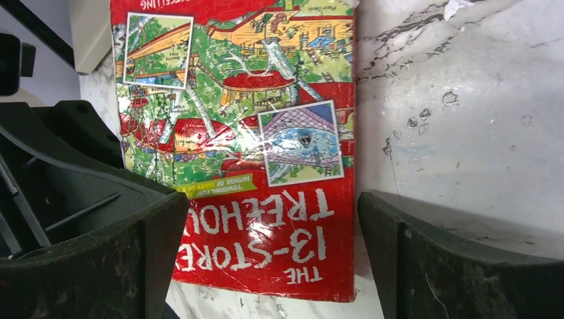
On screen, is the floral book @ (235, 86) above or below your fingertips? above
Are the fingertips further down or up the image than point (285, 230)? up
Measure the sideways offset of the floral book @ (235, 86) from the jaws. left by 0.7 inches
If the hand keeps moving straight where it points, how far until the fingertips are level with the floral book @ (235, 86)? approximately 1.7 inches
